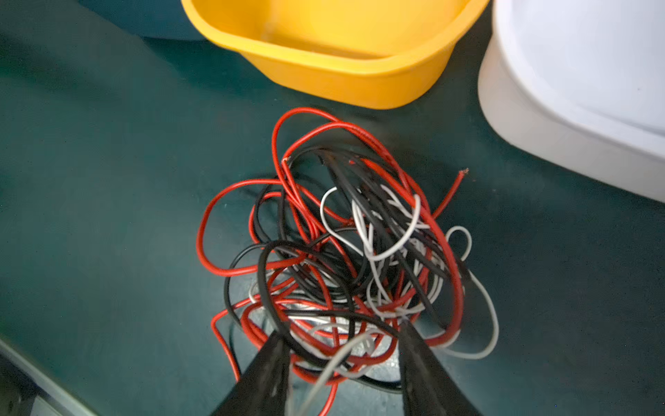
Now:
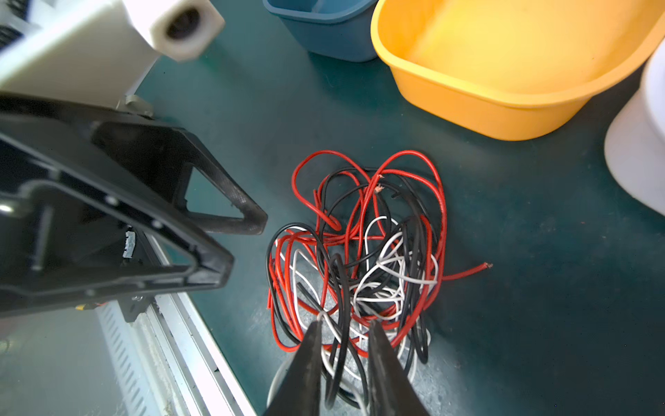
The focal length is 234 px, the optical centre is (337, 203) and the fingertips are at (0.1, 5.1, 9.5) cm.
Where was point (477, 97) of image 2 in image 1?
[346, 74]
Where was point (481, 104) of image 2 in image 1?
[352, 80]
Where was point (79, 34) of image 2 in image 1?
out of view
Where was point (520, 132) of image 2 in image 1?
[400, 97]
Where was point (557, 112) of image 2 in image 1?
[429, 68]
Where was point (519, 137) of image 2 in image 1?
[400, 102]
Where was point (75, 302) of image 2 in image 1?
out of view
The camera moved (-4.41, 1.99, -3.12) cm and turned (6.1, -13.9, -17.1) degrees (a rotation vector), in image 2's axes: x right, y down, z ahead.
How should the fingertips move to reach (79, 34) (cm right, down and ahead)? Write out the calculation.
In image 1: out of view, so can't triangulate
Estimated depth ~ 8.2 cm
Right of the camera ~ -9.1 cm
Down from the camera ~ -5.5 cm
Offset = (right, down, depth) - fingertips = (-9.1, -5.5, 8.2) - (0.1, 5.1, 9.5) = (-9.2, -10.6, -1.3) cm
Would closing now pinch that exact spot? no
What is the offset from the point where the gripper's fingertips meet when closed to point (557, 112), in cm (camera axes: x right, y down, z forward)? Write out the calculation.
In image 1: (429, 68)
Lens distortion: small, but non-square pixels can throw off triangulation
Estimated depth ~ 14.2 cm
Right of the camera ~ 13.4 cm
Down from the camera ~ -5.1 cm
Offset = (right, down, depth) - fingertips = (13.4, -5.1, 14.2) - (0.1, 5.1, 9.5) = (13.3, -10.2, 4.7) cm
Would closing now pinch that exact spot? no
